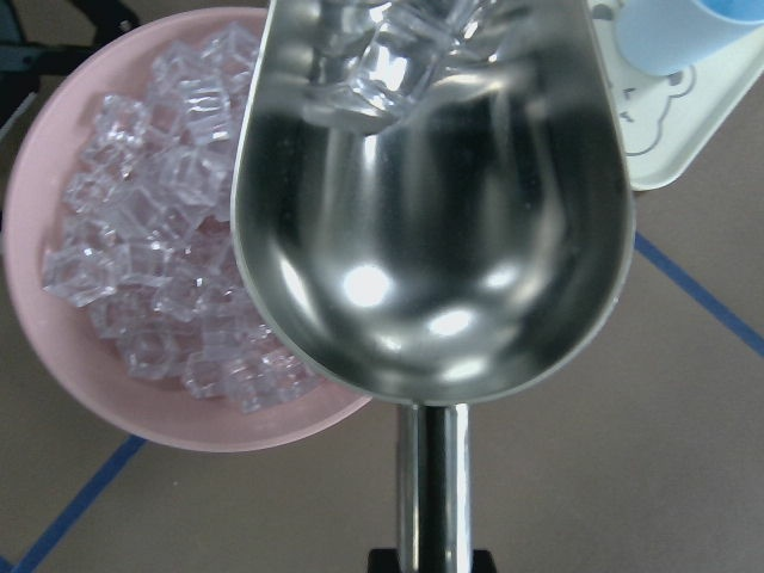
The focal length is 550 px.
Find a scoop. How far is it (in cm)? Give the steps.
Pixel: (436, 259)
Endpoints: (247, 286), (620, 286)
Span in the image = 620 - 247 = 373 px
Actual span ≈ 8.8 cm
Distance from the camera = focal length * actual span / span in the image = 550 * 8.8 / 373 = 13.0 cm
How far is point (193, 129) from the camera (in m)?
0.262
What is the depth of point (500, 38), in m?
0.156
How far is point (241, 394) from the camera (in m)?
0.277
